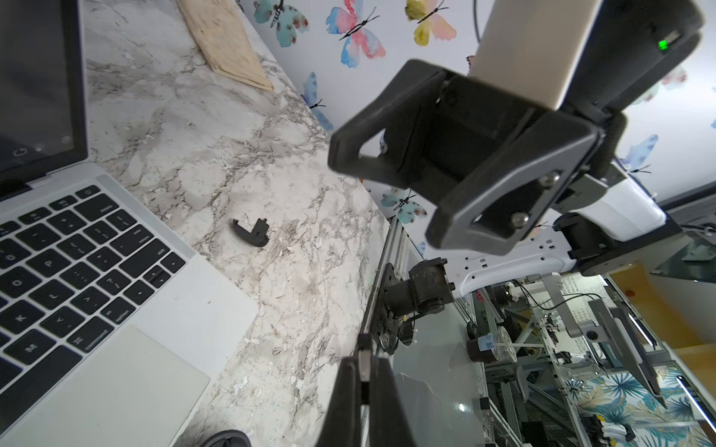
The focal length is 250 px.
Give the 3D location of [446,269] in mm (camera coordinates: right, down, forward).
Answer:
(166, 76, 492)

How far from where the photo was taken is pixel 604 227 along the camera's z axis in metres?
0.279

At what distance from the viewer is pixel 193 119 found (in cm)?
35.5

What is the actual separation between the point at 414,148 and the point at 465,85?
3.6 cm

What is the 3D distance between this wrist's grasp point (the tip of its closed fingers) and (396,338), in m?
0.446

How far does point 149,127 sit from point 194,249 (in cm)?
15.2

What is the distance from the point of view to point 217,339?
26.1 cm

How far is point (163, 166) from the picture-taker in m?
0.297

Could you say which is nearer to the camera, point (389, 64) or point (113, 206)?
point (113, 206)

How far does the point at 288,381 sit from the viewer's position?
31.4 cm

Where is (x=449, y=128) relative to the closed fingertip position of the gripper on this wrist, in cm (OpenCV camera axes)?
(4.6, -9.9, 3.5)

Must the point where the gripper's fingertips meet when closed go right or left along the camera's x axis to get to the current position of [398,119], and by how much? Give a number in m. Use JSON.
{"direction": "right", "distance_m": 0.018}

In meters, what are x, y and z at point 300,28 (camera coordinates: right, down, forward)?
(-0.152, -0.462, 0.620)

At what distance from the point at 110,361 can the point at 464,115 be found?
299 millimetres

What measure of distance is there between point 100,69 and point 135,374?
0.312 meters

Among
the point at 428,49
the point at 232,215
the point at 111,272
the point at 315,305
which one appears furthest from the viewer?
the point at 428,49

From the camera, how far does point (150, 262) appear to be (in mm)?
244

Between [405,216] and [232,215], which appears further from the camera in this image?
[405,216]

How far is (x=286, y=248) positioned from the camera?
398mm

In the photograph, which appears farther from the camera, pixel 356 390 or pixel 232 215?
pixel 232 215

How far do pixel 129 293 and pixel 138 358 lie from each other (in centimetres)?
5.3

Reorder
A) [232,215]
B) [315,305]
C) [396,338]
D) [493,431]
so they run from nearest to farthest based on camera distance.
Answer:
[232,215] → [315,305] → [396,338] → [493,431]

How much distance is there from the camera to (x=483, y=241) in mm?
110

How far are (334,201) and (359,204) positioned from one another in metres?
0.102

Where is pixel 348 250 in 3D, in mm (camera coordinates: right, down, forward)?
(-27, 45, 527)

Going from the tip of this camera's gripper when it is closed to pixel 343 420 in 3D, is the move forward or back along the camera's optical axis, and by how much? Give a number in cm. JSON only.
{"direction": "back", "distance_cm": 3.0}

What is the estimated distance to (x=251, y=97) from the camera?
47.5 cm
